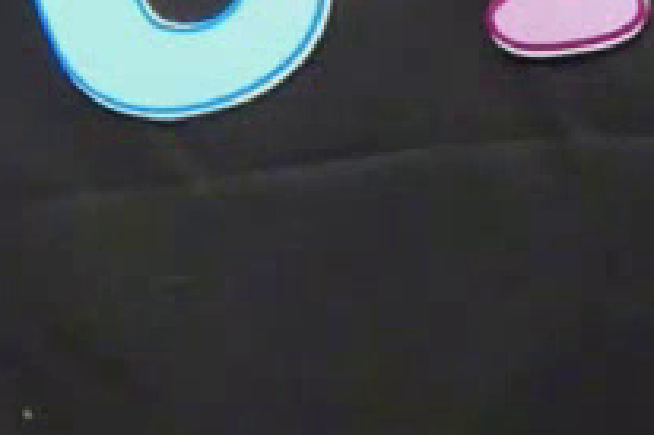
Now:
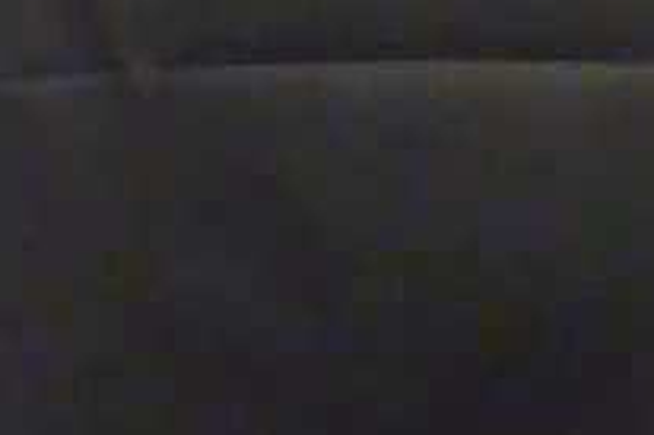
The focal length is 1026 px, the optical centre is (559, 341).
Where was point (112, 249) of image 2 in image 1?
[578, 287]
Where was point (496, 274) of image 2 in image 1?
out of view
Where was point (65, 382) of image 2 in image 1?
[534, 393]
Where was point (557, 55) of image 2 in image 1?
out of view
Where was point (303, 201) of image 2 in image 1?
out of view
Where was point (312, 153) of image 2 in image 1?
out of view
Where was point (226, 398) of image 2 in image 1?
out of view
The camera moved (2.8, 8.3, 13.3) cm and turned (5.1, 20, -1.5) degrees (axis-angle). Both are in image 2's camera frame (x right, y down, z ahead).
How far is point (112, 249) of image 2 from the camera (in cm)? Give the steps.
Match in image 1: (578, 287)
Lens distortion: too large to triangulate
Estimated depth ≈ 58.7 cm
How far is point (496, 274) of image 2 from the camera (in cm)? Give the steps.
Match in image 1: out of view, so can't triangulate
Estimated depth ≈ 58.9 cm
